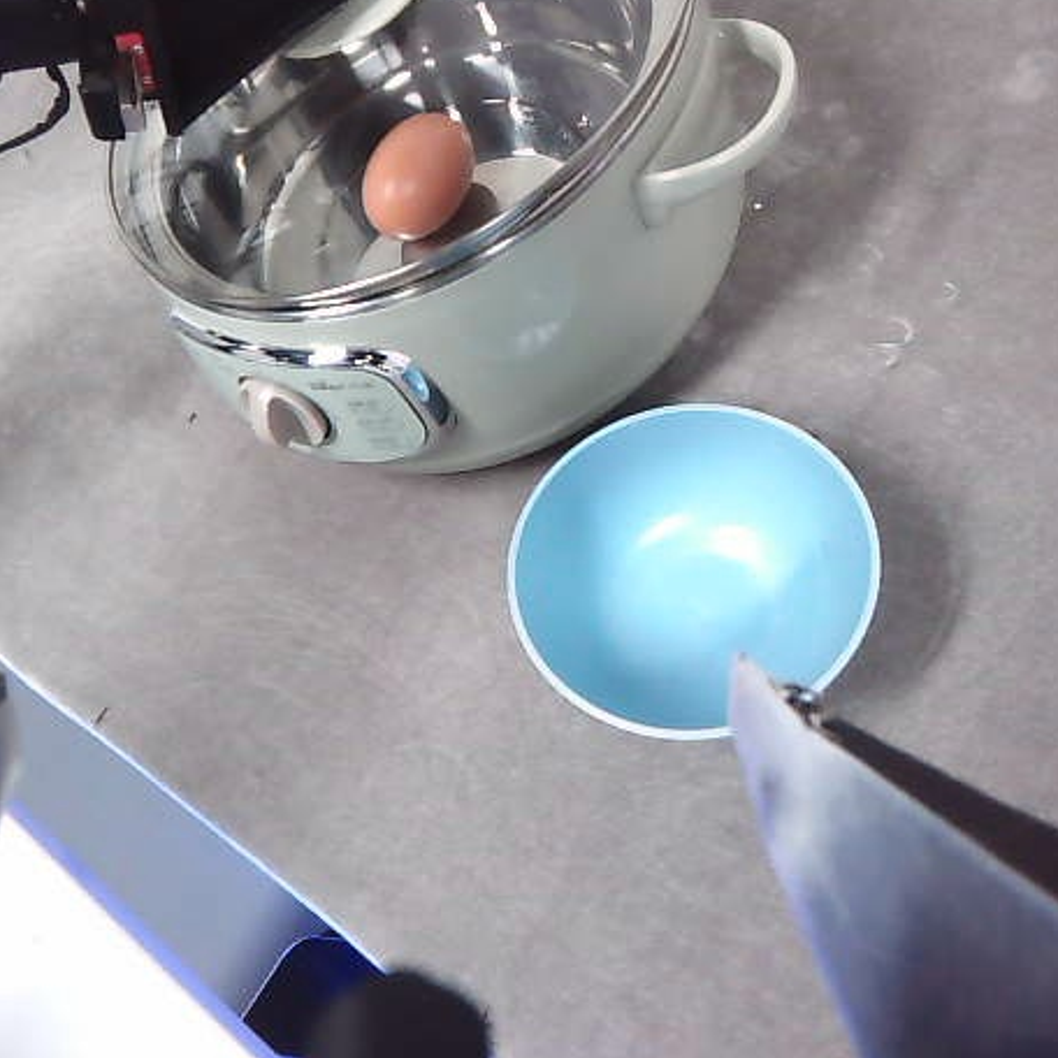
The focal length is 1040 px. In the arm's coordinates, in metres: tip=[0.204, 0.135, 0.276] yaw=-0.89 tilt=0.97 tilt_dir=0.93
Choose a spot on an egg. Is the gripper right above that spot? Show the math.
Egg: at (418, 175)
Where the gripper would land: (653, 979)
Error right in the picture: about -0.046 m
Error up in the picture: about 0.298 m
Picture right, in the arm's axes = (cos(yaw), sin(yaw)) = (cos(-0.89), sin(-0.89)) = (0.629, -0.777)
Picture up, in the arm's axes = (-sin(yaw), cos(yaw)) = (0.777, 0.629)
Move = error right * picture right + error up * picture up = -0.046 * (0.629, -0.777) + 0.298 * (0.777, 0.629) = (0.203, 0.223) m
Target = tip + move = (0.204, 0.135) + (0.203, 0.223) = (0.407, 0.358) m
Length of the move = sqrt(0.203^2 + 0.223^2) = 0.302 m
Lined up (within 0.02 m)? 0.302 >= 0.02, so no
